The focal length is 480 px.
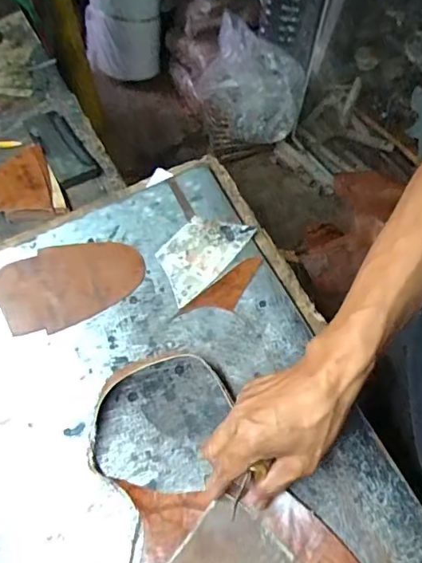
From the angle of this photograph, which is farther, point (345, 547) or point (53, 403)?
point (53, 403)

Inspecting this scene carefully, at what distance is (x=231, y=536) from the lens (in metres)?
0.39

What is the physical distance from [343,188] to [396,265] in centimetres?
134.5

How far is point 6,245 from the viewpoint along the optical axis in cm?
58.0

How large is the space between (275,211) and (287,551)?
58.84 inches

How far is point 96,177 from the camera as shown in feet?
2.13

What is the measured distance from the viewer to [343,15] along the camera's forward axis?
64.15 inches

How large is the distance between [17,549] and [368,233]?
141.0cm

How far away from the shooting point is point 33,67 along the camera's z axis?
32.67 inches

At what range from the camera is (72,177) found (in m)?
0.64

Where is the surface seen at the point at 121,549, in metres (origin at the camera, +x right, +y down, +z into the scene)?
(-0.073, 0.221, 0.385)

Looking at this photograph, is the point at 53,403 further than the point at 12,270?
No

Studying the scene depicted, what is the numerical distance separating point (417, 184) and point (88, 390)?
0.35 metres

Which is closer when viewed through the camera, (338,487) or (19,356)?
(338,487)

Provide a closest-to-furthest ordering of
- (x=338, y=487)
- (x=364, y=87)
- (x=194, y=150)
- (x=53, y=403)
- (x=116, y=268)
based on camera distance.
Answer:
(x=338, y=487) < (x=53, y=403) < (x=116, y=268) < (x=364, y=87) < (x=194, y=150)

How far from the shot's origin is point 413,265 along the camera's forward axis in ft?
1.17

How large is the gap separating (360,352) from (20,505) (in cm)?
32.0

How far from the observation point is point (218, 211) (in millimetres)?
555

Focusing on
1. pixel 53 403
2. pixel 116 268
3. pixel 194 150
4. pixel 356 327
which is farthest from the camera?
pixel 194 150

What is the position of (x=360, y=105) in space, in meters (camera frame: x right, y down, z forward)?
(0.516, -0.603, 1.673)

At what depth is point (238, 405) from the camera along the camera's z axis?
37.3cm

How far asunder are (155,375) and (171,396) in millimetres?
28

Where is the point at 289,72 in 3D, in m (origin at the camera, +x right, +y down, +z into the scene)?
(0.261, -0.686, 1.626)
